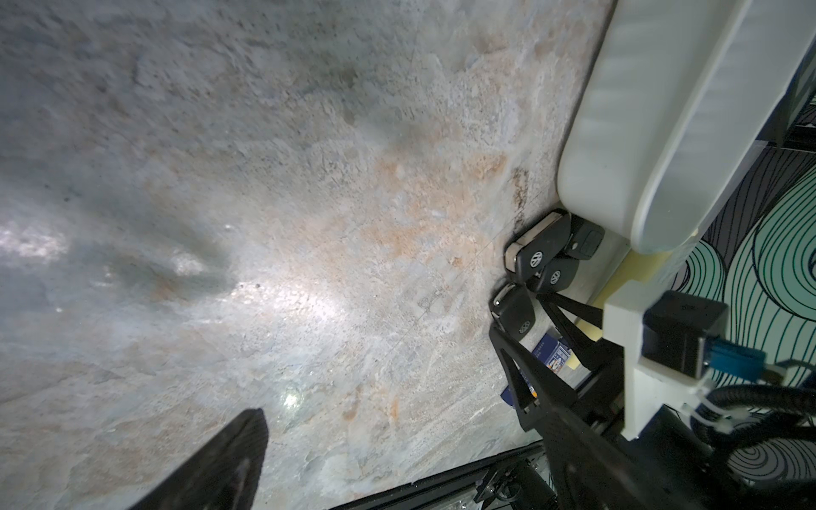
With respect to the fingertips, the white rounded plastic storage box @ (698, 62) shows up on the right side of the frame.
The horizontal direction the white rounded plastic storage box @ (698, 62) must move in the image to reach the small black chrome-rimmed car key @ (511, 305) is left.
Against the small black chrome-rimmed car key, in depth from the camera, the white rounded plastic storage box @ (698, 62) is closer.
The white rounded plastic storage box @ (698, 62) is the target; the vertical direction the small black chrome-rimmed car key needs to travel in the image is up.
